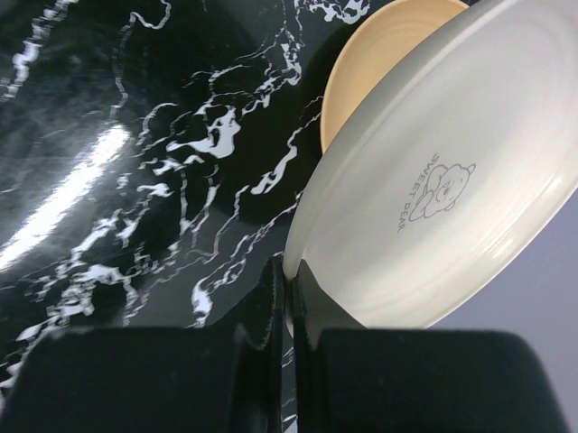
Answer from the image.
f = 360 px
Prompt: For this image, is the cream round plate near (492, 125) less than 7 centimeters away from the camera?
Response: Nope

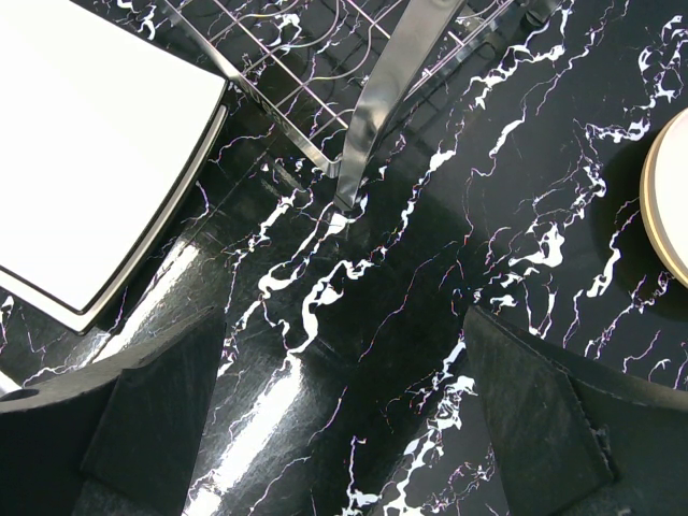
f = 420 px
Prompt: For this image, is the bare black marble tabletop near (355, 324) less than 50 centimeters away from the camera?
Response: Yep

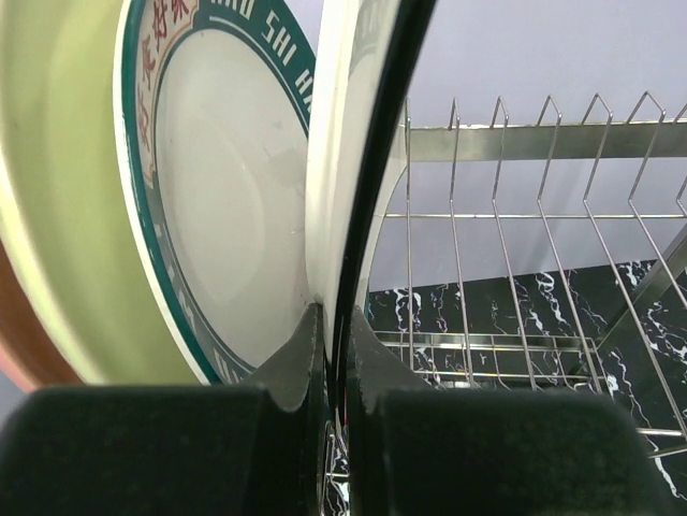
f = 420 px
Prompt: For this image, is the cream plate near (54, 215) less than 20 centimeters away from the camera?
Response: Yep

